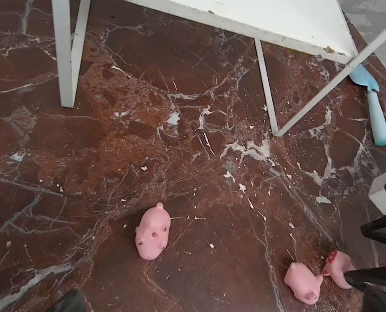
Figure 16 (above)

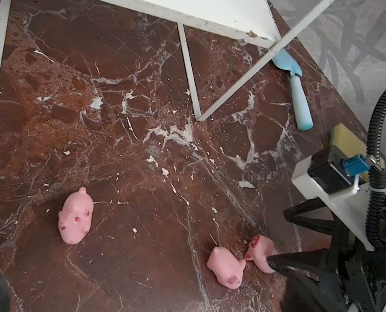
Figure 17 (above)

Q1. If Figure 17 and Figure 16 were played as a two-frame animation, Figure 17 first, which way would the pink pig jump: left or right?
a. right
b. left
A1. a. right

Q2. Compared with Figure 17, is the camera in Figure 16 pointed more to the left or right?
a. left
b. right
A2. a. left

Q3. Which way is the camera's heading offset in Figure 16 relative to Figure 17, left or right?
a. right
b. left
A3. b. left

